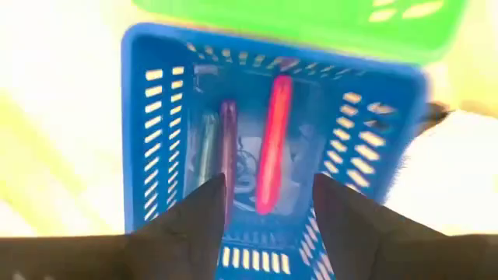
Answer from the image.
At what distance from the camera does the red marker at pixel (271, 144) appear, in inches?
6.0 in.
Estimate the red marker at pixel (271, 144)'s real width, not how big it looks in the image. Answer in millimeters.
13 mm.
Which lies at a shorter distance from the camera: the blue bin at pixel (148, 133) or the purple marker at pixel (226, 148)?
The blue bin.
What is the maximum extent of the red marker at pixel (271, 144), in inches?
3.5 in.
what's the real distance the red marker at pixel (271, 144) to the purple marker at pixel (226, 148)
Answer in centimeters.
2.7 cm.
